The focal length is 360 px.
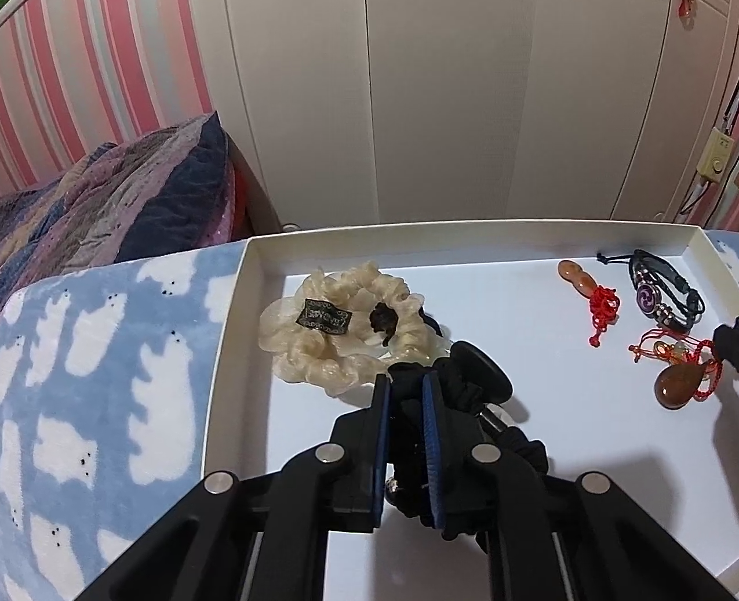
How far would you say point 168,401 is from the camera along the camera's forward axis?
0.17 m

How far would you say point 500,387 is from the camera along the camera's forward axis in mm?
128

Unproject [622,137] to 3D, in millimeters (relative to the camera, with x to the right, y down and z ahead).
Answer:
(743, -491, 788)

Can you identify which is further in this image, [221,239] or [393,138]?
[393,138]

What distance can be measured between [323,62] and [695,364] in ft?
2.85

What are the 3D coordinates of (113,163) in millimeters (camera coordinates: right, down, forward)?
(-854, -438, 893)

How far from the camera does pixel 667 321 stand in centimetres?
16.6

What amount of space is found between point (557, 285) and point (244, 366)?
7.45 inches

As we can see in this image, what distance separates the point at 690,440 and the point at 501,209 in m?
1.01

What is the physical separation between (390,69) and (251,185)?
50.0cm

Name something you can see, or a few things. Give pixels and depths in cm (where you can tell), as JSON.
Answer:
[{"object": "white tray", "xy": [462, 230], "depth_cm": 19.9}, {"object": "black bracelet", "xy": [665, 293]}, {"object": "quilted bed", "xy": [86, 218]}, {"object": "black scrunchie", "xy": [520, 444]}, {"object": "cream scrunchie", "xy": [335, 334], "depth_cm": 17.9}, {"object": "brown teardrop pendant", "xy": [677, 386], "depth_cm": 13.9}]

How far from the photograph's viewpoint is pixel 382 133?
85.2cm

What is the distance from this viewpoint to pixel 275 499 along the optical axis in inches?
2.49

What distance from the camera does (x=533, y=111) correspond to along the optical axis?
30.72 inches

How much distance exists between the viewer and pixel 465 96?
2.509 feet

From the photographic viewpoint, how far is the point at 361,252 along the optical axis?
210 millimetres

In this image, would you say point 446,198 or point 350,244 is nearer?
point 350,244
